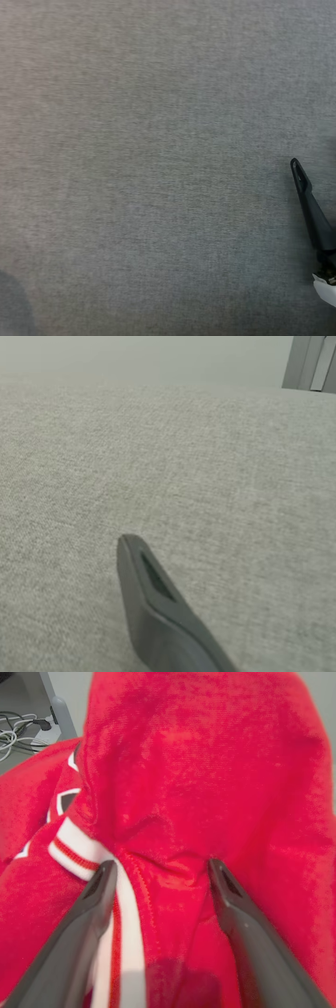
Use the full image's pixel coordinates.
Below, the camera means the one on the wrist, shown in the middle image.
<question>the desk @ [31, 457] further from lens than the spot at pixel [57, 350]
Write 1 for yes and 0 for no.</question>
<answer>0</answer>
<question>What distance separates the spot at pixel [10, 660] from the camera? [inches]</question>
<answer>3.7 inches</answer>
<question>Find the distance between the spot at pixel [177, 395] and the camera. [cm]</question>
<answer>24.1 centimetres</answer>
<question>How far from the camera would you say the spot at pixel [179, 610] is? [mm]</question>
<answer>82 millimetres</answer>
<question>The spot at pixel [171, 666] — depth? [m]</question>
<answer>0.075 metres</answer>
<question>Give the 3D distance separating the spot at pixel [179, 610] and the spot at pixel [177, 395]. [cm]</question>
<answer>18.0 centimetres</answer>
